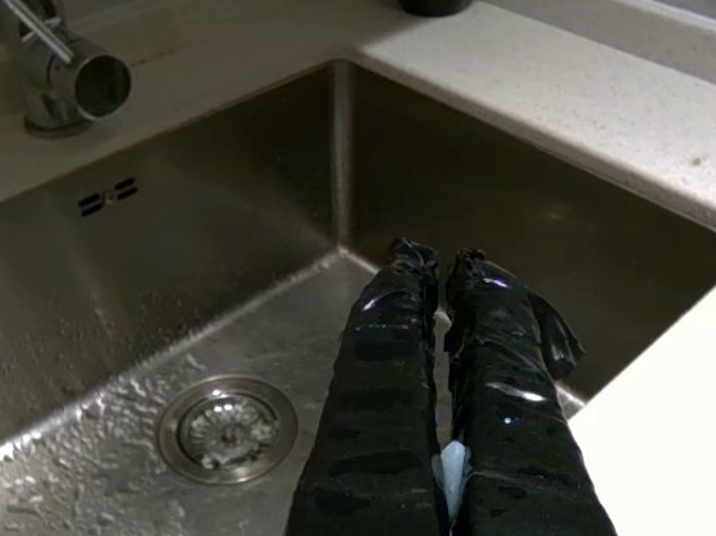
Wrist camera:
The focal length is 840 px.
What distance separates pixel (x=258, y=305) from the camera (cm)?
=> 82.9 centimeters.
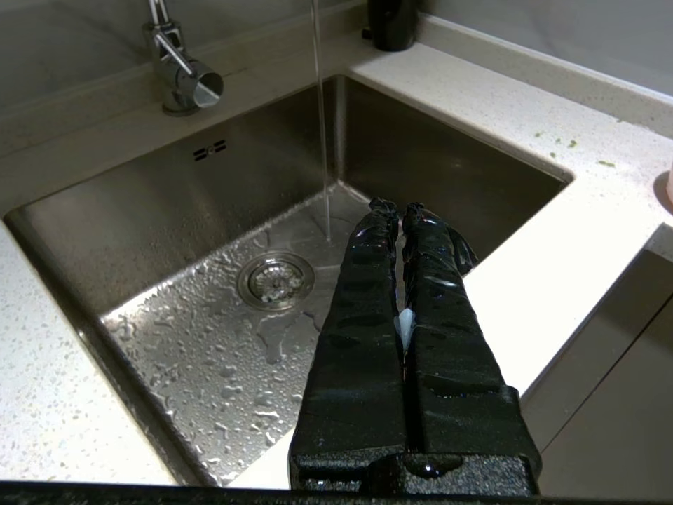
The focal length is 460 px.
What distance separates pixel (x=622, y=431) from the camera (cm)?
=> 68.8 centimeters.
